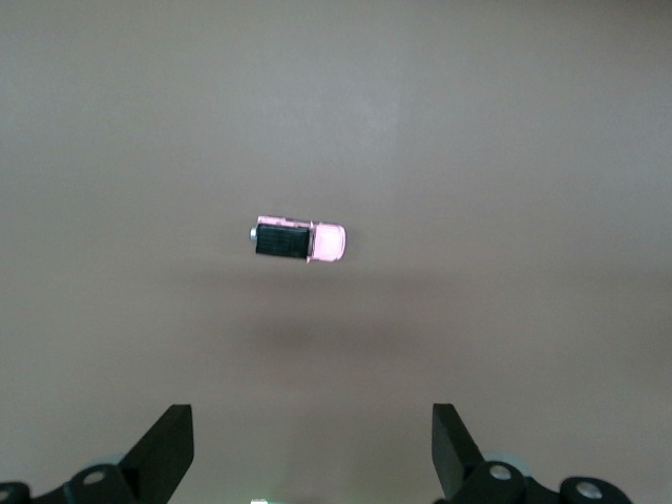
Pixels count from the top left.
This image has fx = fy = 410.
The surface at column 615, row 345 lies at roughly 63.9 cm from the camera.
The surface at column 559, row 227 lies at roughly 60.3 cm from the camera.
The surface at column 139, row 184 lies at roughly 57.8 cm from the camera.
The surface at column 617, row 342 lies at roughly 63.9 cm from the camera.
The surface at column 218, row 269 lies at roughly 60.5 cm from the camera.
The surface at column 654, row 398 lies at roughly 65.8 cm from the camera.
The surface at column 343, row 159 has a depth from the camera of 58.0 cm.
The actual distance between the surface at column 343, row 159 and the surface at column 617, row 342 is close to 51.8 cm.
